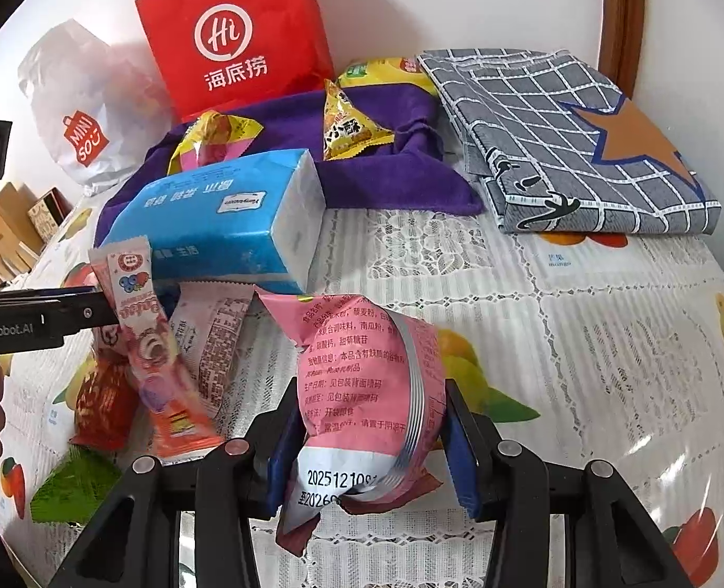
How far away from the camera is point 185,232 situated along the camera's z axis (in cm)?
15.8

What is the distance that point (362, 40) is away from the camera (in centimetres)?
37.6

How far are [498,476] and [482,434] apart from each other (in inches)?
0.57

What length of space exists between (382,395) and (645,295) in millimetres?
194

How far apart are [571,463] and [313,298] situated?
131 mm

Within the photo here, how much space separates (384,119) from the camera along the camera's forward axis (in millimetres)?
310

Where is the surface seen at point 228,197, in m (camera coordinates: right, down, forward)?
(-0.076, -0.055, 0.166)

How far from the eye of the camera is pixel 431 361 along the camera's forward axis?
0.310 ft

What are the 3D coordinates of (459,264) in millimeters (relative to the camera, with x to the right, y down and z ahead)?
(58, -18, 187)

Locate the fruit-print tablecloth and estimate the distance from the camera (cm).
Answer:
(603, 341), 14.0 cm

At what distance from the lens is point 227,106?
366mm

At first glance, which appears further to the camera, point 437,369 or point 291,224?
point 291,224

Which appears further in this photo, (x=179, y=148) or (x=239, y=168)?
(x=179, y=148)

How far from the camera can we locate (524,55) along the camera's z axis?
0.305 m

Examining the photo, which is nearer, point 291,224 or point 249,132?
point 291,224

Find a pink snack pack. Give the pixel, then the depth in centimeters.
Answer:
(367, 398), 7.9 centimeters

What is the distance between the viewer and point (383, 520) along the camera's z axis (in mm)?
107

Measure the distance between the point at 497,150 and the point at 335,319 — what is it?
171mm

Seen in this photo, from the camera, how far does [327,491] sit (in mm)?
66
